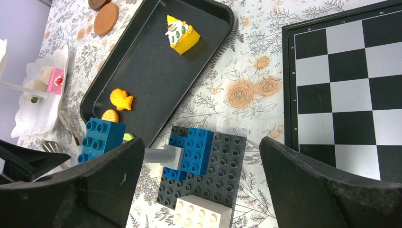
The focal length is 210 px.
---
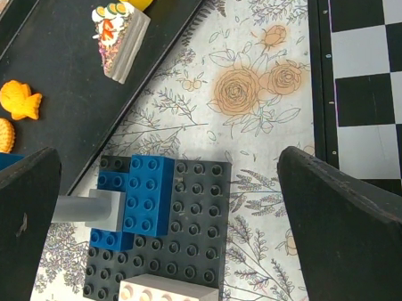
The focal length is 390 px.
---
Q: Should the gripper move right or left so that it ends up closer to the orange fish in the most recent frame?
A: Left.
